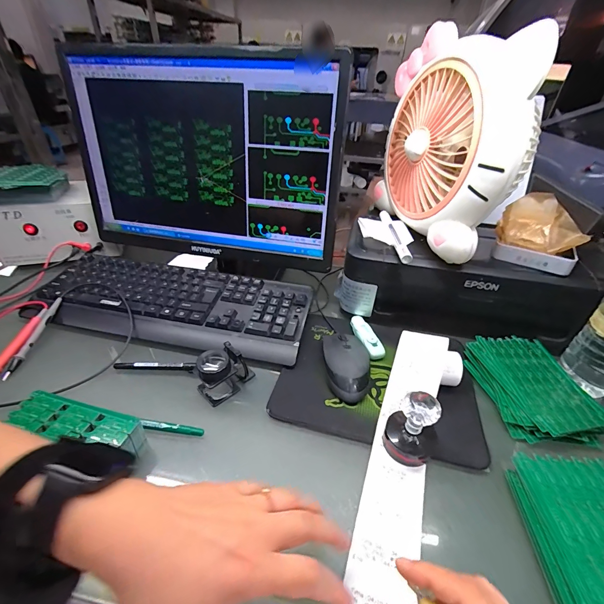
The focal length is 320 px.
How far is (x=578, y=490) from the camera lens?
1.006ft

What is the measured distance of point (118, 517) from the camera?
181 millimetres

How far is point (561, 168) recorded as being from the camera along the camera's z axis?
1.273 meters

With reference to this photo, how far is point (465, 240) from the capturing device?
411 mm

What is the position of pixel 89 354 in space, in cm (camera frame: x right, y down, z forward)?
(-29.7, 7.4, 45.4)

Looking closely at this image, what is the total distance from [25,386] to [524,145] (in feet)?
2.130

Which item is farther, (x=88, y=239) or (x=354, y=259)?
(x=88, y=239)

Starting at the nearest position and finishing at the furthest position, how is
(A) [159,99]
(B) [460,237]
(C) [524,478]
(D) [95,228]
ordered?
(C) [524,478] → (B) [460,237] → (A) [159,99] → (D) [95,228]

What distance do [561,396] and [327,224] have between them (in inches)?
14.93

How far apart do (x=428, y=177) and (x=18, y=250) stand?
0.708 meters

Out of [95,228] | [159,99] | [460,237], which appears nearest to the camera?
[460,237]

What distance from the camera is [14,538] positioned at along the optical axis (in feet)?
0.583

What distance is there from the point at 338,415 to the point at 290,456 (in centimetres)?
7.5

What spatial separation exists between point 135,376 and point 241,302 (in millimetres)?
178

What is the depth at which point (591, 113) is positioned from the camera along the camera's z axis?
6.149 ft

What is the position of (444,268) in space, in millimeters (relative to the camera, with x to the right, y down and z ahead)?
(200, -47, 455)

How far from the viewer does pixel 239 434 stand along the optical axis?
0.364m

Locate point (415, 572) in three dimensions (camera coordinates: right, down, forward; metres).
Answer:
(0.071, 0.168, 0.202)

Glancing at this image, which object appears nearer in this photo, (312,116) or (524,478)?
(524,478)

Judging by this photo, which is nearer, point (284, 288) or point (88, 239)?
point (284, 288)

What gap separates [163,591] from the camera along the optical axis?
17.0 centimetres

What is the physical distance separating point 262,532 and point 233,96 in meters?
0.509

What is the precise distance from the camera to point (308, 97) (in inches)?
17.05
